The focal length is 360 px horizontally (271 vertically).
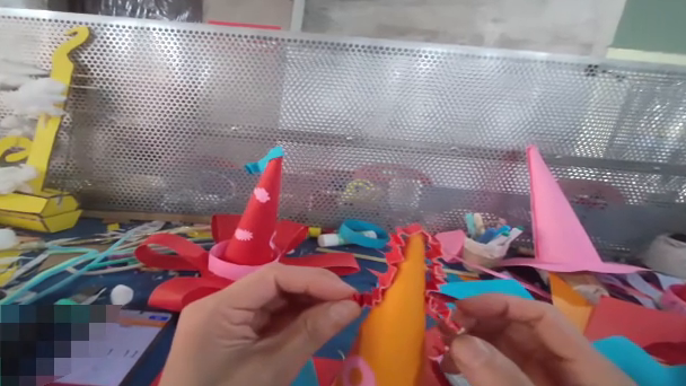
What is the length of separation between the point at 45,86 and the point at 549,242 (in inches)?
35.12

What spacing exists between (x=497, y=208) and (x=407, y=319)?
0.66 meters

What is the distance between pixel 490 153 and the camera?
714 mm

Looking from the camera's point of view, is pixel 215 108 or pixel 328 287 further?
pixel 215 108

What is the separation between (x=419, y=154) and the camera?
2.472ft

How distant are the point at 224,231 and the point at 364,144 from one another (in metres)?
0.36

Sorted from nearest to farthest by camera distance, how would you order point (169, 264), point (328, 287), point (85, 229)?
point (328, 287) → point (169, 264) → point (85, 229)

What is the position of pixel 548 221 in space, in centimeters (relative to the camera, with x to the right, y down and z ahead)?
(34.0, 6.0, 62.5)

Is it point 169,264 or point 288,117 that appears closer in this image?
point 169,264

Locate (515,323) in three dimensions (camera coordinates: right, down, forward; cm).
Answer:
(9.3, 9.3, 21.3)

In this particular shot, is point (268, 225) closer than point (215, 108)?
Yes

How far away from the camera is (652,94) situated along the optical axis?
0.67 meters

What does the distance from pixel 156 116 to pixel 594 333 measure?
849 millimetres

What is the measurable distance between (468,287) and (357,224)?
0.812 ft

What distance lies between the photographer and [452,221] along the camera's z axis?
799mm

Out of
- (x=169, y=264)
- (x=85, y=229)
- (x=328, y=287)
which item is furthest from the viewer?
(x=85, y=229)

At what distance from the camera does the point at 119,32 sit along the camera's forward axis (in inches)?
23.06

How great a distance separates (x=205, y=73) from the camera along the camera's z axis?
2.169 feet

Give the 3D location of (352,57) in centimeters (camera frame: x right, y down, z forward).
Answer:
(1.8, -34.6, 65.0)

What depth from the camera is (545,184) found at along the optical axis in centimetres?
63.7

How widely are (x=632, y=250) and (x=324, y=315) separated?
872mm

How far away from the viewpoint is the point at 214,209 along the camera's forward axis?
78.3 centimetres

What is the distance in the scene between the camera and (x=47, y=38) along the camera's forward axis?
574mm
